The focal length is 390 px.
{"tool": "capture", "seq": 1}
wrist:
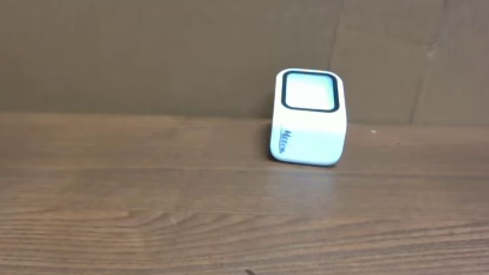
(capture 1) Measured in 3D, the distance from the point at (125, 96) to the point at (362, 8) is 38 centimeters.
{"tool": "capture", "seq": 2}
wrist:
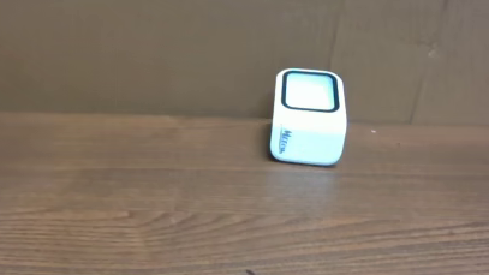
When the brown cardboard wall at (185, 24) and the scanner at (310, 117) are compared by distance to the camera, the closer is the scanner.
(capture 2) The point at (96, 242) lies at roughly 34 centimeters from the camera.
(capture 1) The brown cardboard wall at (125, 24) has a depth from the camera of 59 centimeters.
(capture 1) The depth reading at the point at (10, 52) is 61 centimeters.
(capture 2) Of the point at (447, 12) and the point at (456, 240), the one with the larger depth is the point at (447, 12).
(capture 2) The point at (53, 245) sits 34 centimeters from the camera.
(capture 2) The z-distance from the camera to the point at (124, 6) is 58 centimeters.
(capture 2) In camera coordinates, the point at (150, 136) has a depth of 55 centimeters.
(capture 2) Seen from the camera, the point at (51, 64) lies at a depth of 62 centimeters.
